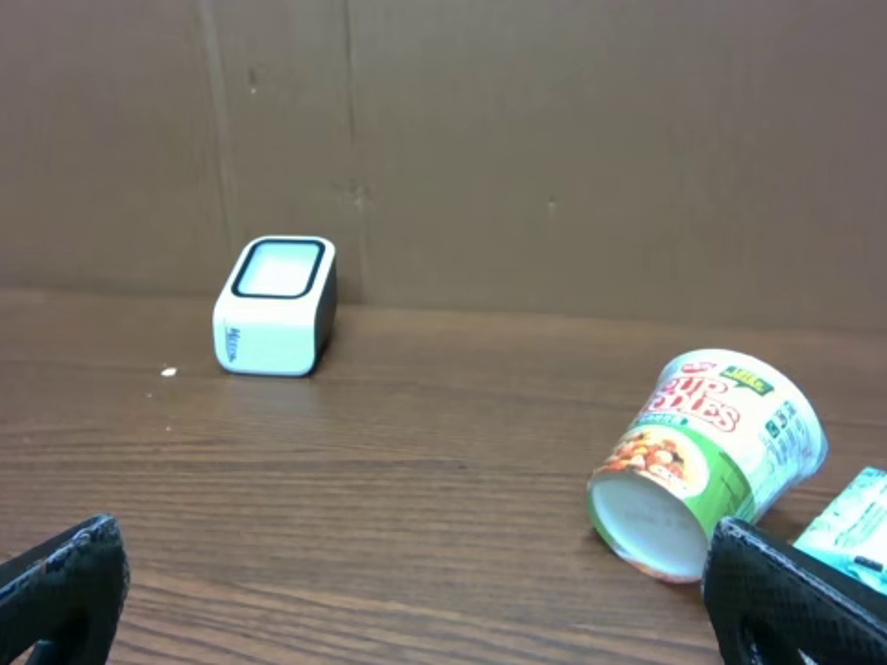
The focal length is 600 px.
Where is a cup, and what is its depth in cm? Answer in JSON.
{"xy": [723, 442], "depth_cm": 29.8}
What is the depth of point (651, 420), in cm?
32.2
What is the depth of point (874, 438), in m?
0.418
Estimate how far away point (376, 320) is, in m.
0.620
